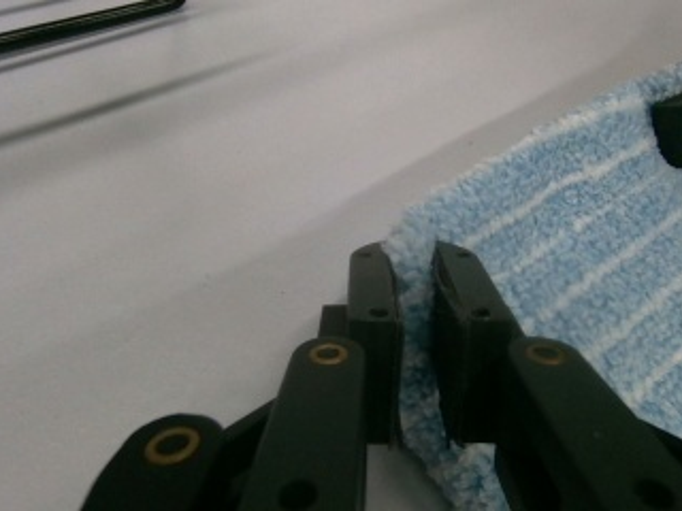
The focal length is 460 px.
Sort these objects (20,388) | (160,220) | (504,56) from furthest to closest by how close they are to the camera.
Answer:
(504,56) → (160,220) → (20,388)

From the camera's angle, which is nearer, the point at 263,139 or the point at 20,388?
the point at 20,388

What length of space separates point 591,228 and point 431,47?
0.092 metres

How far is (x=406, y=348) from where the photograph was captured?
0.304 ft

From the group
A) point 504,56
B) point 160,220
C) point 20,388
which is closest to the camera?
point 20,388

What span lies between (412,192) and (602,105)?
0.056 meters

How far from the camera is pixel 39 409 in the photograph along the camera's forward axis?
9.7cm

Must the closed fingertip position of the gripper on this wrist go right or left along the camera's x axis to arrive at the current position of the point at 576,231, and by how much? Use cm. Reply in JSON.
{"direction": "right", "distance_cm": 4.2}

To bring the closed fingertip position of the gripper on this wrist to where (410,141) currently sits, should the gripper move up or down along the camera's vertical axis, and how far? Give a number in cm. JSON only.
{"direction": "up", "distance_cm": 4.4}

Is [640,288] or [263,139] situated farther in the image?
[263,139]

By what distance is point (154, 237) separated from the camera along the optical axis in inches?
4.58

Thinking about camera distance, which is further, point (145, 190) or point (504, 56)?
point (504, 56)

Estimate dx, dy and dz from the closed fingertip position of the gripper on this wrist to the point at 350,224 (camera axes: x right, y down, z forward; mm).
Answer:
(-12, -16, 17)

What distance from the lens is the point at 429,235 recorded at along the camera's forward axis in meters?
0.099

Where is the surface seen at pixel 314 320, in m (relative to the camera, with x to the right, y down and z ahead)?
(-0.006, 0.016, 0.116)

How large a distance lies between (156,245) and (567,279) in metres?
0.098

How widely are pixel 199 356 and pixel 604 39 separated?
20.3cm

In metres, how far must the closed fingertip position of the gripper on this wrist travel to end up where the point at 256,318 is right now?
0.036

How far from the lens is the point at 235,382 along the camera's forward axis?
0.107 metres

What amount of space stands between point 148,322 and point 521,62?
0.517 ft

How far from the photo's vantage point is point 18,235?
0.360 ft

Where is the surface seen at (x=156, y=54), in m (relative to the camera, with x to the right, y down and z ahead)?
(-0.054, -0.059, 0.138)

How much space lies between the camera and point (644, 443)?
1.99 inches

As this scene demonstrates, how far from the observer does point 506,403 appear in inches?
2.73

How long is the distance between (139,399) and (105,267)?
32 mm

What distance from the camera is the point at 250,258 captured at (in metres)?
0.119

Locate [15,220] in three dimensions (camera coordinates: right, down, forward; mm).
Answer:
(-76, -8, 111)
